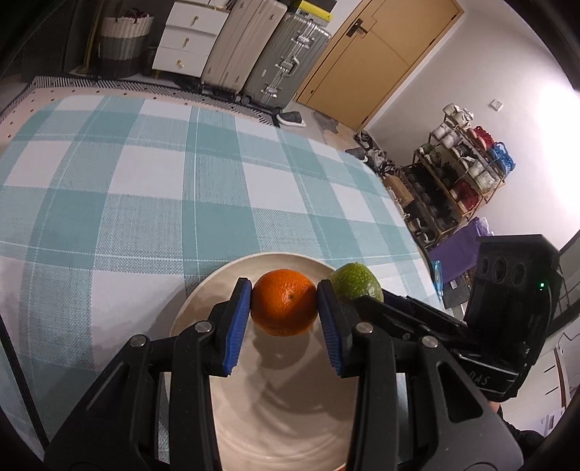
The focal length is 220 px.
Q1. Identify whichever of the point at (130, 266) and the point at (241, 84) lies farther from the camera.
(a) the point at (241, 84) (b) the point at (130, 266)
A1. (a)

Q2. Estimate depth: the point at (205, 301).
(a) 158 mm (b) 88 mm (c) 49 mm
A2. (a)

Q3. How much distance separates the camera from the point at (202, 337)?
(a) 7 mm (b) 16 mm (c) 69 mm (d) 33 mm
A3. (c)

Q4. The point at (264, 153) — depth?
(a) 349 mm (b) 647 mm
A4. (a)

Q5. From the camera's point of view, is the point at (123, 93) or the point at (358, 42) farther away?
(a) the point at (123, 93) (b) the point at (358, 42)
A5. (b)

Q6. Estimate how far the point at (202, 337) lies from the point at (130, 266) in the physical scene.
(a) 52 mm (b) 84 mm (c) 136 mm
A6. (c)

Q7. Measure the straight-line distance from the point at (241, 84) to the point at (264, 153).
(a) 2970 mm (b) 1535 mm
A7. (b)

